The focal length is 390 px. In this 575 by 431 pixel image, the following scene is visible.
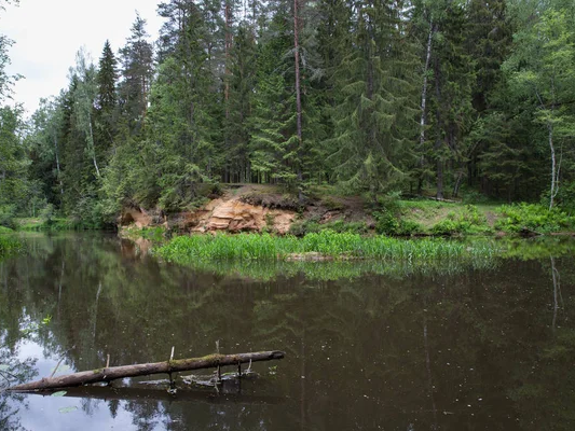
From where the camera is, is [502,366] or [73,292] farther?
[73,292]

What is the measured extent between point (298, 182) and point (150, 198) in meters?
15.4

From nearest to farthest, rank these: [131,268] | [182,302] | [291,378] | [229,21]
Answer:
[291,378] < [182,302] < [131,268] < [229,21]

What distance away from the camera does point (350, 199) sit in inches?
1019

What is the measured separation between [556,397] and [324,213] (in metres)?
20.1

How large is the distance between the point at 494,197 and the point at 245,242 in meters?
23.9

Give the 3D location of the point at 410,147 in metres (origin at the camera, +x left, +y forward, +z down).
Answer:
(-7.58, 24.11, -4.23)

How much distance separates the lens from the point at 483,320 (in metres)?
8.05

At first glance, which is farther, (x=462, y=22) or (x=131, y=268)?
(x=462, y=22)

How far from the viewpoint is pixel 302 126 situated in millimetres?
24627

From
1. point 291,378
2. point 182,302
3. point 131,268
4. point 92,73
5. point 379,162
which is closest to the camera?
point 291,378

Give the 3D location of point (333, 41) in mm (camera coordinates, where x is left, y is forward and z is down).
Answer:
(-3265, 27475, -12302)

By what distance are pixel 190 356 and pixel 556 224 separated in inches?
1026

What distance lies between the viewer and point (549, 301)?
944 cm

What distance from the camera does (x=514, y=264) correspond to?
14.5 meters

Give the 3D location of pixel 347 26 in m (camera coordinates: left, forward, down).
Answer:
(-4.16, 26.85, -13.06)

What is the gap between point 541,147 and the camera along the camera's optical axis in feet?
89.0

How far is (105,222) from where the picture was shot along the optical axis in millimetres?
44986

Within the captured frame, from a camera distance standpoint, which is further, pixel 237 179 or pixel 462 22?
pixel 237 179

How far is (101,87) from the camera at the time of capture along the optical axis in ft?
142

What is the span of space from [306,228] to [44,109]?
52601mm

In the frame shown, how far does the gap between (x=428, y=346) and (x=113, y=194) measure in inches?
1376

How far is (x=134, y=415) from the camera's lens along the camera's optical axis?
480cm
